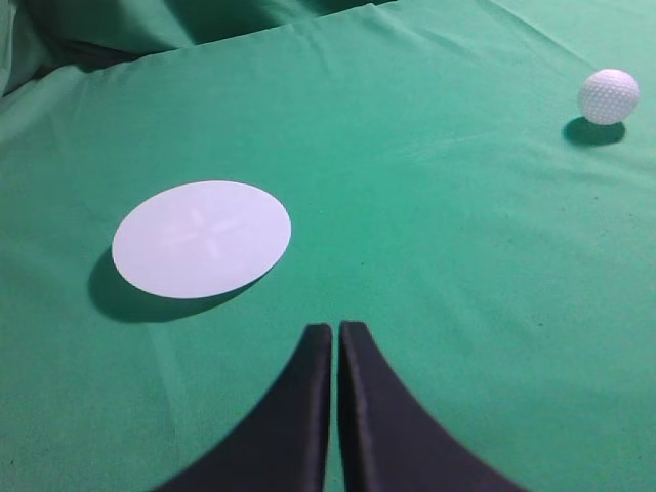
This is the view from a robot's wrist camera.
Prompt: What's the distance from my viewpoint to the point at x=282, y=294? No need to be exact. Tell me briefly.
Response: Approximately 12 inches.

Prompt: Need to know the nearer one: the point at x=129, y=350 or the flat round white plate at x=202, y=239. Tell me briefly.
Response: The point at x=129, y=350 is the nearer one.

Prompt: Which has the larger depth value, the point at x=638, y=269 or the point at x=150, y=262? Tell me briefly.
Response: The point at x=150, y=262 is deeper.

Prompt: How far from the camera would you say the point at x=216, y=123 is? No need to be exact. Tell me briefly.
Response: Maybe 19 inches.

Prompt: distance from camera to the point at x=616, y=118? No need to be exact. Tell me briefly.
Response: The camera is 15 inches from the point at x=616, y=118.

